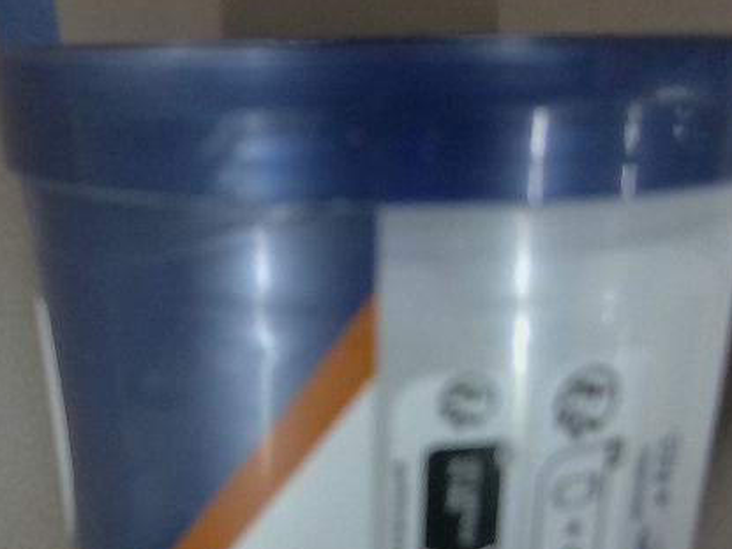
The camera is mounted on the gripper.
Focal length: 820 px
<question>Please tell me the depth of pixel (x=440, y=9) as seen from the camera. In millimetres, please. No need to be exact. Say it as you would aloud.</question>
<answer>One hundred twenty-six millimetres.</answer>
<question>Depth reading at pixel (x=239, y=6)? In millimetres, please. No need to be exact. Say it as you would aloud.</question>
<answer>One hundred twenty-five millimetres.</answer>
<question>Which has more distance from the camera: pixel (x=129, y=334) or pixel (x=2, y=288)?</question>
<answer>Pixel (x=2, y=288).</answer>
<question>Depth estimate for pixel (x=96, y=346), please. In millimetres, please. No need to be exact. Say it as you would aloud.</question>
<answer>Eighty-three millimetres.</answer>
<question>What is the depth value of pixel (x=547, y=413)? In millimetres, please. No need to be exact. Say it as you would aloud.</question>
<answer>Sixty-nine millimetres.</answer>
